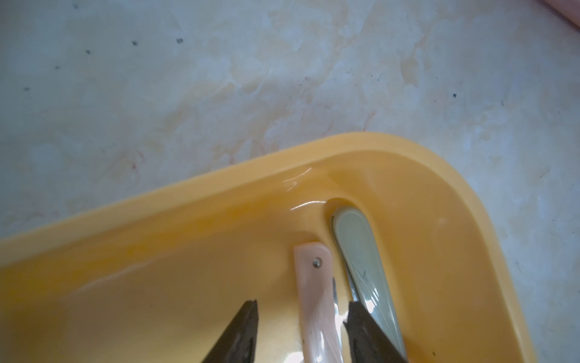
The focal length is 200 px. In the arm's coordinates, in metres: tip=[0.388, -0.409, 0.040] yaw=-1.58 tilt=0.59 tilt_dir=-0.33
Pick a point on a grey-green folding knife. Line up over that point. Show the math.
Grey-green folding knife: at (361, 251)
Spot straight below the gripper: (291, 295)
Offset right in the image ≈ 0.035 m
Offset up in the image ≈ 0.019 m
Image right, in the arm's axes = (cos(yaw), sin(yaw)) = (cos(-1.58), sin(-1.58)) = (-0.009, -1.000)
Image up, in the arm's axes = (-sin(yaw), cos(yaw)) = (1.000, -0.009)
Move = offset right · image right + offset up · image up = 0.035 · (-0.009, -1.000) + 0.019 · (1.000, -0.009) = (0.019, -0.035) m
New position = tip + move = (0.388, -0.409) + (0.019, -0.035) = (0.407, -0.444) m
Distance to move = √(0.019² + (-0.035)²) = 0.040 m
Lined up before the move (within 0.02 m)? 0.040 ≥ 0.02, so no
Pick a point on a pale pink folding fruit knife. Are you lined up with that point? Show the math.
Pale pink folding fruit knife: at (313, 276)
Spot straight below the gripper: (291, 295)
Offset right in the image ≈ 0.009 m
Offset up in the image ≈ 0.010 m
Image right, in the arm's axes = (cos(yaw), sin(yaw)) = (cos(-1.58), sin(-1.58)) = (-0.009, -1.000)
Image up, in the arm's axes = (-sin(yaw), cos(yaw)) = (1.000, -0.009)
Move = offset right · image right + offset up · image up = 0.009 · (-0.009, -1.000) + 0.010 · (1.000, -0.009) = (0.010, -0.009) m
New position = tip + move = (0.388, -0.409) + (0.010, -0.009) = (0.398, -0.418) m
Distance to move = √(0.010² + (-0.009)²) = 0.013 m
Lined up (within 0.02 m)? 0.013 < 0.02, so yes
